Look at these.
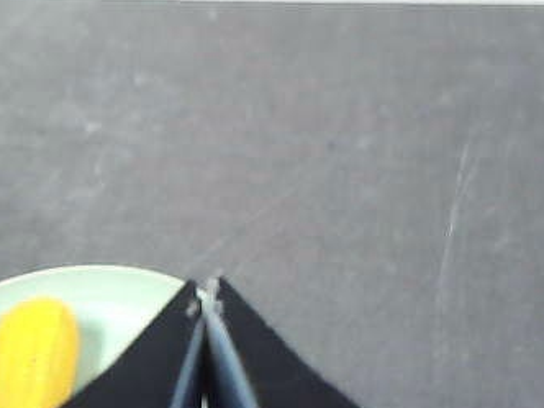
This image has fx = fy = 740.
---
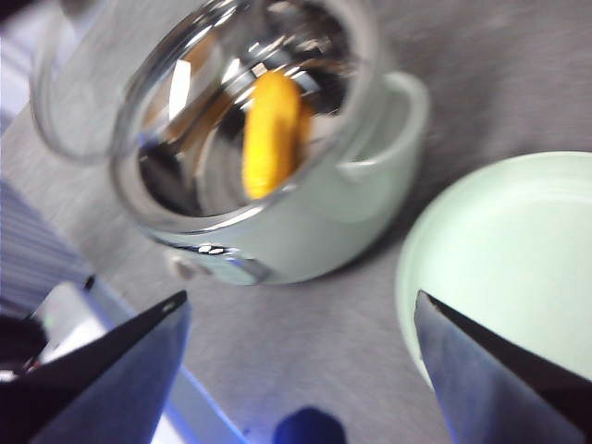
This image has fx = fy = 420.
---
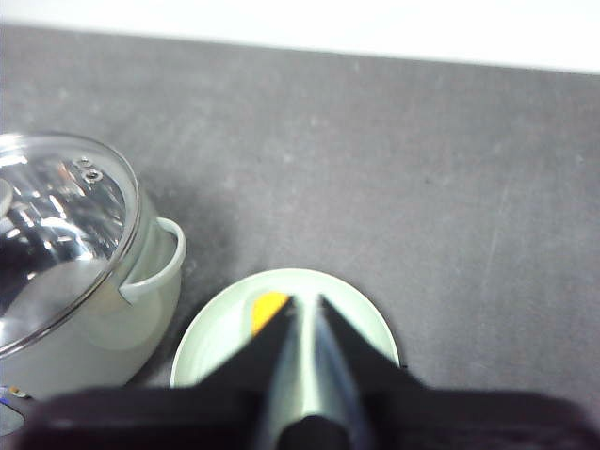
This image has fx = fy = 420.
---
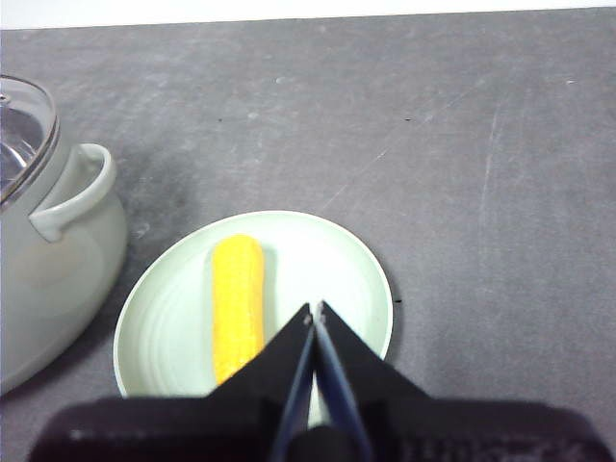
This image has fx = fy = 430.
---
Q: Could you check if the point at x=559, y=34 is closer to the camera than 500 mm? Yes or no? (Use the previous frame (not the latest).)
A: No
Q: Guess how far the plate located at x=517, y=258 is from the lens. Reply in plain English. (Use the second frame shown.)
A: Along the camera's viewing axis, the plate located at x=517, y=258 is 300 mm out.
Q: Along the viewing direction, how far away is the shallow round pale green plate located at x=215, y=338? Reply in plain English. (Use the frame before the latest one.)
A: Along the camera's viewing axis, the shallow round pale green plate located at x=215, y=338 is 417 mm out.
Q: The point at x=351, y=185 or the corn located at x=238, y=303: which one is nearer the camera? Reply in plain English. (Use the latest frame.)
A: Comparing the point at x=351, y=185 with the corn located at x=238, y=303, the nearer to the camera is the corn located at x=238, y=303.
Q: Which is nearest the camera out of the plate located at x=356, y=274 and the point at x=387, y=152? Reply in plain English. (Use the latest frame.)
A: Comparing the plate located at x=356, y=274 with the point at x=387, y=152, the nearer to the camera is the plate located at x=356, y=274.
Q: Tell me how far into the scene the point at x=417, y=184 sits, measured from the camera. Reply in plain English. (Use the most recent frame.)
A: The point at x=417, y=184 is at a depth of 425 mm.
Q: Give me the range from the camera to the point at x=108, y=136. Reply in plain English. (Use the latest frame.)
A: The point at x=108, y=136 appears at a camera distance of 535 mm.
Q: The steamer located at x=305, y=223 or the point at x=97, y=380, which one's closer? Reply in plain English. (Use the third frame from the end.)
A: Of the point at x=97, y=380 and the steamer located at x=305, y=223, the shallower in depth is the point at x=97, y=380.
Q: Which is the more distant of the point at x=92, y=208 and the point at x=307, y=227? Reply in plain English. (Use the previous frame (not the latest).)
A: Of the pair the point at x=92, y=208 and the point at x=307, y=227, the one farther out is the point at x=307, y=227.
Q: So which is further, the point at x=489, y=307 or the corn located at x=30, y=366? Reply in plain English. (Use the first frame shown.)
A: Given the point at x=489, y=307 and the corn located at x=30, y=366, the farther one from the lens is the point at x=489, y=307.
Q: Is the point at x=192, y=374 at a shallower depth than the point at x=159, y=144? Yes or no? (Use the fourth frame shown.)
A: Yes
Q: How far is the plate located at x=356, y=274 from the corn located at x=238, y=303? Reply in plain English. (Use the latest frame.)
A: The 3D distance between the plate located at x=356, y=274 and the corn located at x=238, y=303 comes to 98 mm.
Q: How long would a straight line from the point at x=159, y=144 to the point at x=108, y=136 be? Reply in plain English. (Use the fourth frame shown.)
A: As the crow flies, the point at x=159, y=144 to the point at x=108, y=136 is 74 mm.
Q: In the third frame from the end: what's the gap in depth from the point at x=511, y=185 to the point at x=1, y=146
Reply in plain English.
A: The distance from the camera to the point at x=1, y=146 minus the distance to the point at x=511, y=185 comes out to 507 mm.
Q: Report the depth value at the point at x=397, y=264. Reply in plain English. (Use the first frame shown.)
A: Looking through the camera, the point at x=397, y=264 is about 443 mm away.
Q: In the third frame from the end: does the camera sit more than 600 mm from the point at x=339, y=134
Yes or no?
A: No
